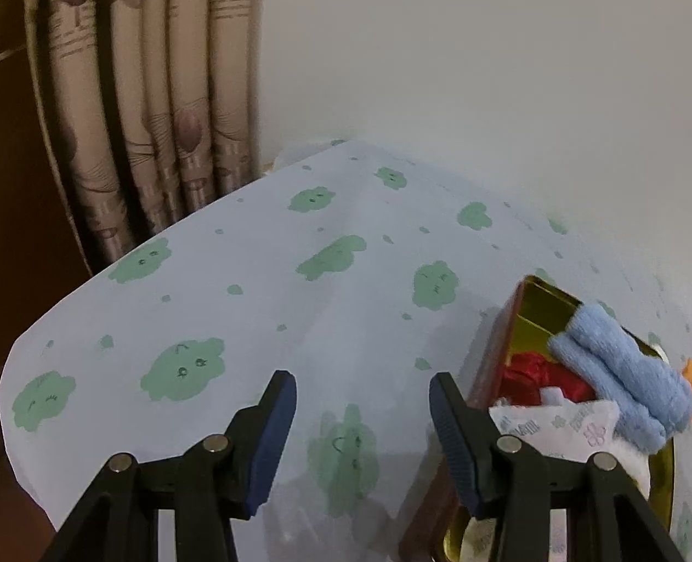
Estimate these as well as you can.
Tell me how far into the scene the spot at pixel 391,294 sits, measured from the camera. Measure in centimetres. Use a full sentence. The spot at pixel 391,294 sits 28.7 cm from the camera.
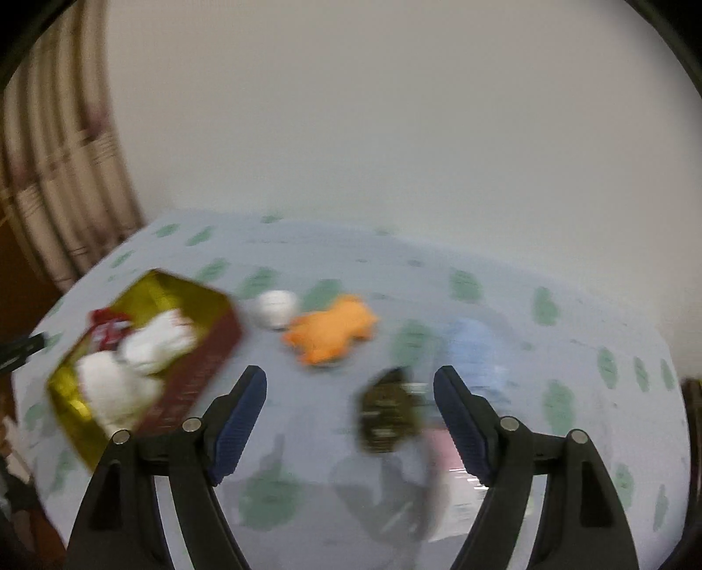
Tell me how far into the scene the spot at pixel 377,156 sits, measured from the camera. Measure in centimetres. Use a full sentence. The spot at pixel 377,156 sits 34.1 cm from the camera.
